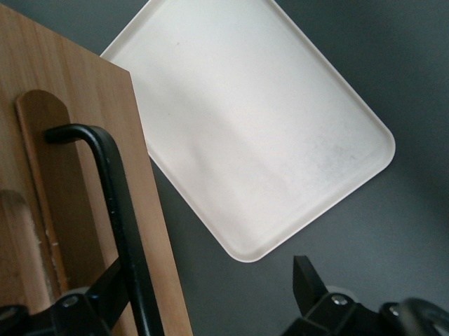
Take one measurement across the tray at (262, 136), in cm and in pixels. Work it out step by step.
True size ≈ 27.2 cm
Opposite edges: (161, 168), (314, 47)
Size in the image = sqrt((314 - 161)^2 + (168 - 47)^2) = 195 px
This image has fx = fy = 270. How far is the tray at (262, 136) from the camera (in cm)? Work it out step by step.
Depth = focal length * true size / size in the image = 270 * 27.2 / 195 = 37.7 cm
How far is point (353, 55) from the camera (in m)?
0.34
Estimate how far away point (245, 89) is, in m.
0.37
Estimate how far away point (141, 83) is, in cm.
40.8
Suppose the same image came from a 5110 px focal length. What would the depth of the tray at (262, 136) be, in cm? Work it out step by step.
Depth = focal length * true size / size in the image = 5110 * 27.2 / 195 = 712.8 cm
